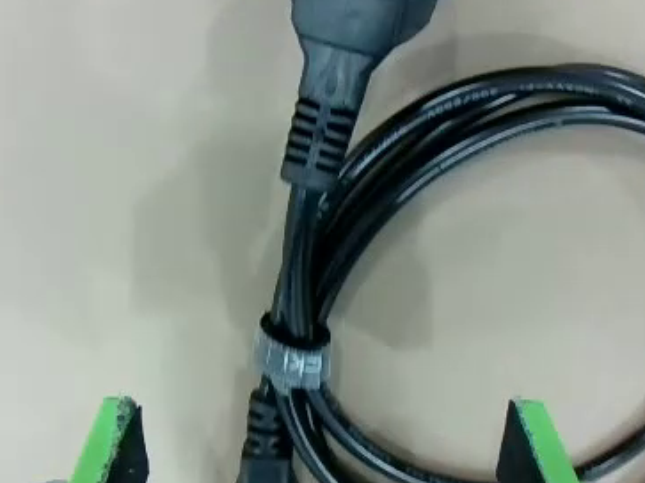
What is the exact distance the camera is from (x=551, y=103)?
0.150 meters

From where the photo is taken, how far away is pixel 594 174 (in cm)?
16.0

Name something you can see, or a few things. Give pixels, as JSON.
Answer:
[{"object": "plug cable", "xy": [320, 162]}, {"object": "tie band", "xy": [294, 363]}]

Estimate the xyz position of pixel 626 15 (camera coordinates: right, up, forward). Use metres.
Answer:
(0.080, 0.060, 0.149)

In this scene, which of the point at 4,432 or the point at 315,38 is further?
the point at 4,432

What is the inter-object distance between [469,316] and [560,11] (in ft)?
0.276

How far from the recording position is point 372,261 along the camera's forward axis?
16.5cm

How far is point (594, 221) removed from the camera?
0.536ft

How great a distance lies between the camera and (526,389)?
175 millimetres

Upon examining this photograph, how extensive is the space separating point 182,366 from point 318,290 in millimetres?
46

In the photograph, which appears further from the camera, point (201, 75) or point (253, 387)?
point (253, 387)

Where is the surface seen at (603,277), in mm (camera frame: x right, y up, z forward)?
(78, -10, 167)

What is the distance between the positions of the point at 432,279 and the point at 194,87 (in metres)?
0.078

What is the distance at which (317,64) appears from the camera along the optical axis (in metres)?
0.117

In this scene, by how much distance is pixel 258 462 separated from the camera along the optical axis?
0.168 m

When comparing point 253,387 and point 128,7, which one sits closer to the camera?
point 128,7

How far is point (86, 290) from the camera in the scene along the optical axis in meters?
0.166

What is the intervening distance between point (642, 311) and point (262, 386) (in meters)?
0.110
